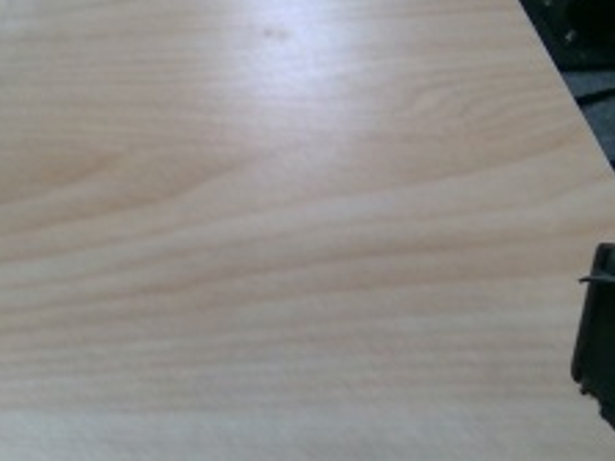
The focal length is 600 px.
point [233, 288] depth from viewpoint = 15.8 centimeters
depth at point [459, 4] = 24.8 centimeters
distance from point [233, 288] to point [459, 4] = 16.1 centimeters
